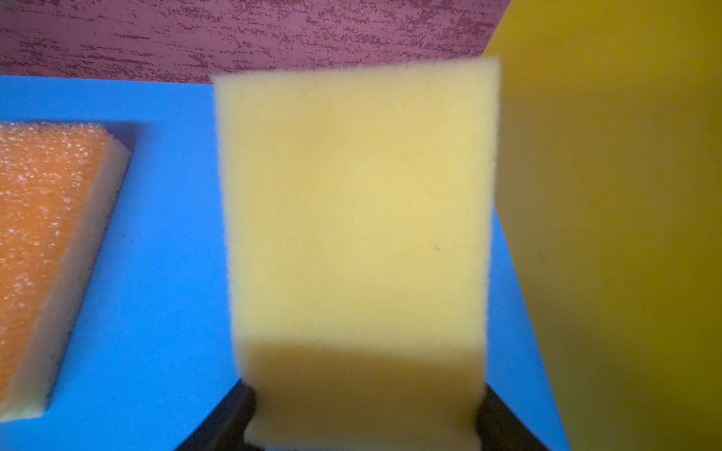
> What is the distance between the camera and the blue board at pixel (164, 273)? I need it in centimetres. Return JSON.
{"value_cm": 11.8}
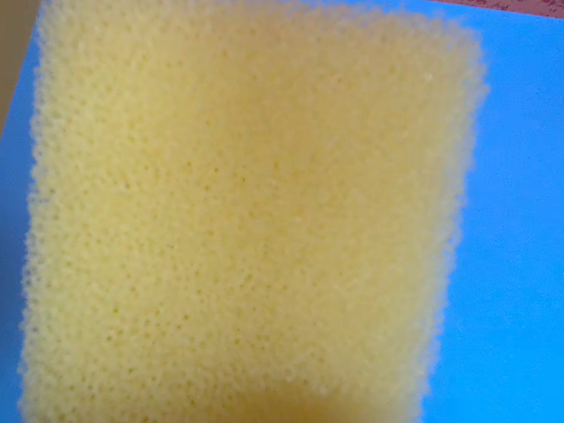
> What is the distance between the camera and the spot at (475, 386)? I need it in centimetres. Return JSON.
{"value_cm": 12.6}
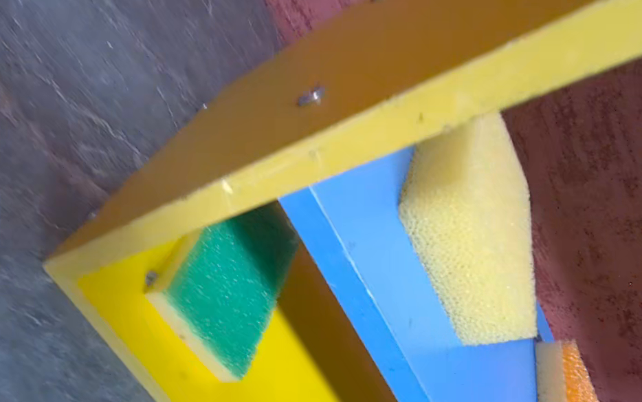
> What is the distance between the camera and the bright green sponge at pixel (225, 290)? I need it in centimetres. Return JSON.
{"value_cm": 25.3}
